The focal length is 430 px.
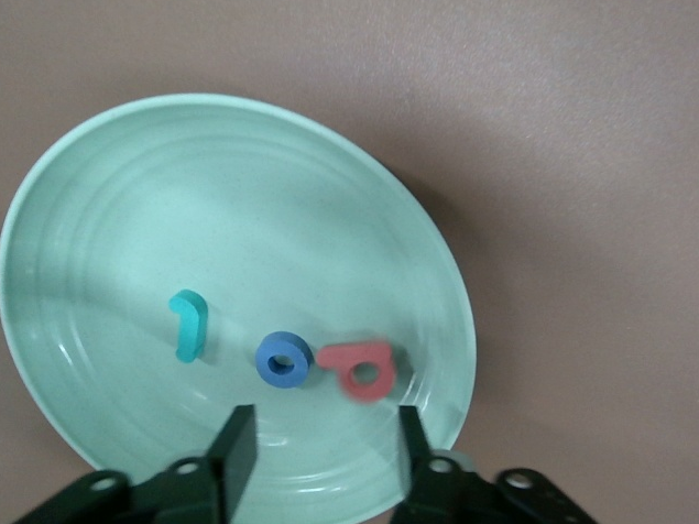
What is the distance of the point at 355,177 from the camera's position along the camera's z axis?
15.5cm

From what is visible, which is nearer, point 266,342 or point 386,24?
point 386,24

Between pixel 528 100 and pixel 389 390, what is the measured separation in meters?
0.13

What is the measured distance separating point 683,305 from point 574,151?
0.252ft

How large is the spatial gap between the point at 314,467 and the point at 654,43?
21.7 centimetres

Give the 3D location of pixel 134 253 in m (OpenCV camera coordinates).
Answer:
(-0.094, -0.004, 0.187)

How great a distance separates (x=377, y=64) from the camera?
0.505ft

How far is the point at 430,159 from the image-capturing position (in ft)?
0.53

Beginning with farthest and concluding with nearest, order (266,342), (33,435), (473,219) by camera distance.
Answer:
1. (33,435)
2. (266,342)
3. (473,219)

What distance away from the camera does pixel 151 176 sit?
0.17m

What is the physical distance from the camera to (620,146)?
151 mm

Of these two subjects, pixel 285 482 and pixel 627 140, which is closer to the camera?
pixel 627 140

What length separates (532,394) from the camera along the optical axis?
0.19m

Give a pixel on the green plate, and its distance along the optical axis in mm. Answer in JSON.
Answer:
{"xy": [128, 173], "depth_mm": 171}

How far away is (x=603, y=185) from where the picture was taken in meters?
0.16

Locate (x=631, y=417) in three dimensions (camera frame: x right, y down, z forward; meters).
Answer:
(0.123, 0.068, 0.184)

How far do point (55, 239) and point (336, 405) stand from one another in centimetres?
14.1

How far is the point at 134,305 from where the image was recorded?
196 millimetres
